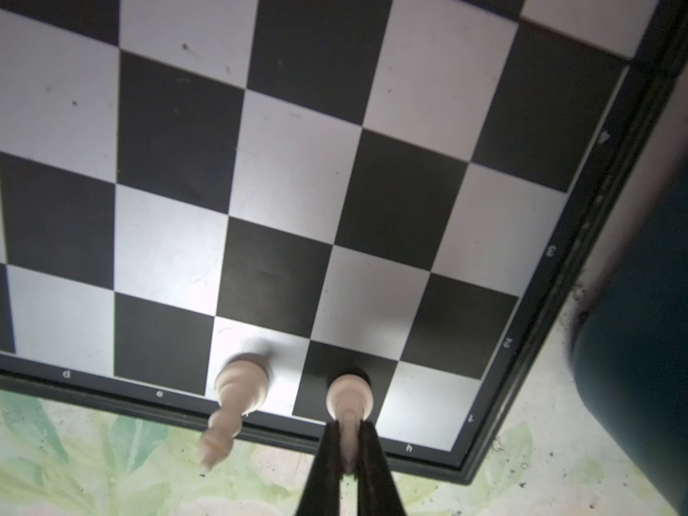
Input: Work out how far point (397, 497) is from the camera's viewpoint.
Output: 0.060 m
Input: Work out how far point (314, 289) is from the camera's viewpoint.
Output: 0.104 m
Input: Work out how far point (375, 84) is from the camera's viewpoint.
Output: 0.088 m
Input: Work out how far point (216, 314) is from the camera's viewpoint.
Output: 0.106 m
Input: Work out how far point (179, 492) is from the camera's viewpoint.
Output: 0.156 m
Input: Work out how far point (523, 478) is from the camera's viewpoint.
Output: 0.154 m
